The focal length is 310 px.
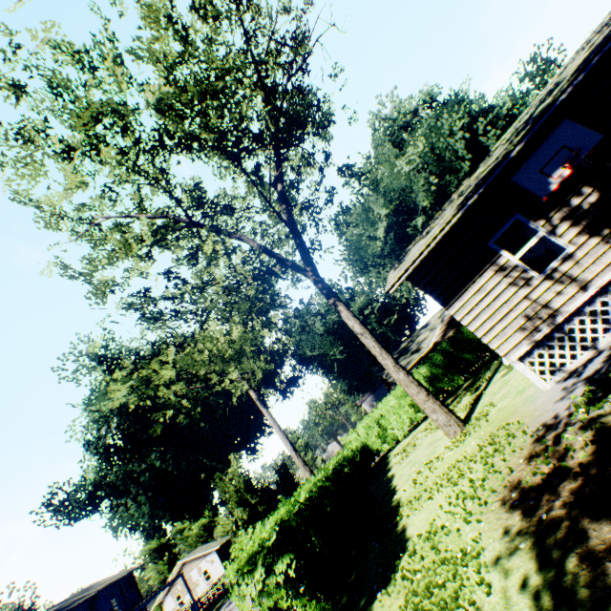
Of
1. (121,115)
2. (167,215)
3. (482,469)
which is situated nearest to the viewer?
(482,469)

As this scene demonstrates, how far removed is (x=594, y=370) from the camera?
650 cm

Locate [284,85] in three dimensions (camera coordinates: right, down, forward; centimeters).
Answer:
(-103, -1108, 1538)

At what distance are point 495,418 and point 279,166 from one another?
14.7 metres

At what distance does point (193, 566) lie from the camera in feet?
146

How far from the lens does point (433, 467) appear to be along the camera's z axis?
10039 millimetres

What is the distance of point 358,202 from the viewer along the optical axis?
3753 cm

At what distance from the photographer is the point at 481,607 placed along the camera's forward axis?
3551mm

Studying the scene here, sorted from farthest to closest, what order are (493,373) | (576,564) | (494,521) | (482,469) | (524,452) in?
(493,373)
(482,469)
(524,452)
(494,521)
(576,564)

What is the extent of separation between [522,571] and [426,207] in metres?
28.4

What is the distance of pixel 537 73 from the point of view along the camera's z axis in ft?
97.9

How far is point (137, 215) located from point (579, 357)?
57.4ft

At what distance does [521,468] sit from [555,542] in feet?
7.41

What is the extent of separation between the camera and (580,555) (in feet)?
10.2

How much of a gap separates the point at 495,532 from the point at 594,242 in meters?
7.02

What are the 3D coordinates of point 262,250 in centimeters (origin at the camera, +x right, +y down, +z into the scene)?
(-210, -265, 1475)

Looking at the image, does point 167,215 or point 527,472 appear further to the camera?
point 167,215

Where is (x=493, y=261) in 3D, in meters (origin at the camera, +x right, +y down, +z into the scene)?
(5.20, -1.23, 8.46)

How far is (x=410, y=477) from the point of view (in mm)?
11289

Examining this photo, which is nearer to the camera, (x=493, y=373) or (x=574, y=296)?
(x=574, y=296)

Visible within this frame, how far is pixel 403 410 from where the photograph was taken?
72.8 feet

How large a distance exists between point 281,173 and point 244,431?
39.0 meters

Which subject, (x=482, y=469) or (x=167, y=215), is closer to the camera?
(x=482, y=469)
